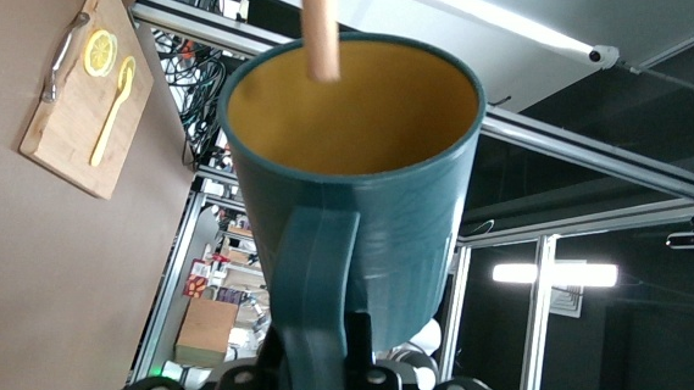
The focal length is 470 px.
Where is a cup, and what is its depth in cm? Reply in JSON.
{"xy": [353, 166], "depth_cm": 19.6}
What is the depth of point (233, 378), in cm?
11.6
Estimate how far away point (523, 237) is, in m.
1.61
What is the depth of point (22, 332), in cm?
66.3
